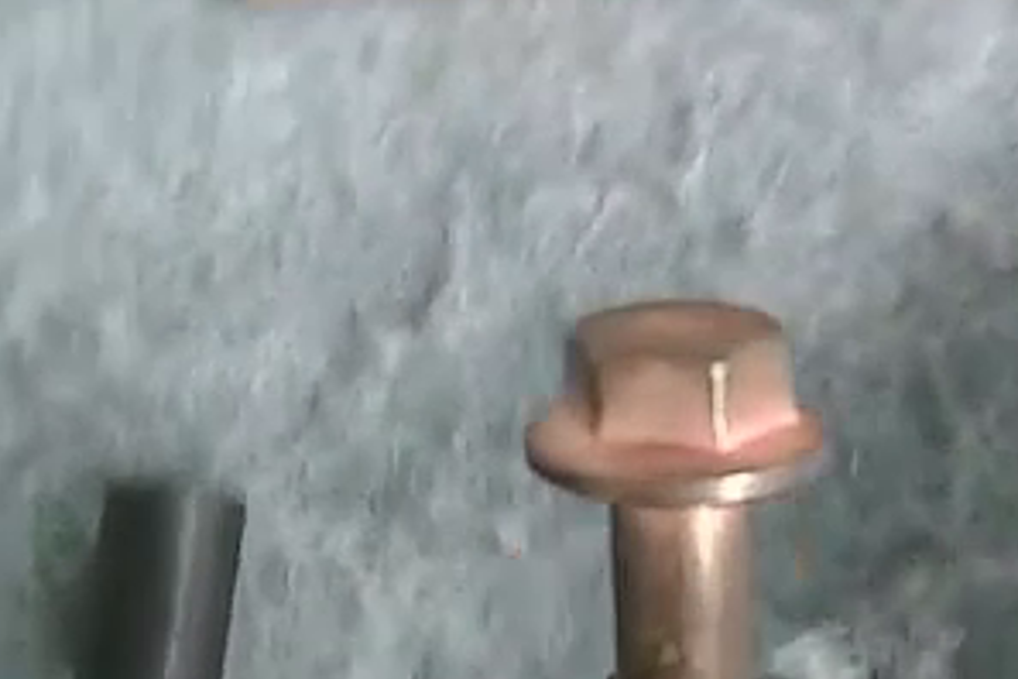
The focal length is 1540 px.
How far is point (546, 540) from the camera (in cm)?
22.9
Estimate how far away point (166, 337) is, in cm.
23.0
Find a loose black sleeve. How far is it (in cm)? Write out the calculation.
Position in the image: (162, 618)
Edge pixels: (80, 603), (226, 625)
Span in pixels = √((226 - 80)² + (625 - 603)²) = 148 px
Physical span ≈ 2.0 cm
Depth = focal length · physical span / span in pixels = 1540 · 2.0 / 148 = 20.8 cm
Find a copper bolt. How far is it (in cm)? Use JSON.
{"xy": [680, 543], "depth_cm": 11.4}
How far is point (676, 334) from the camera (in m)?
0.111
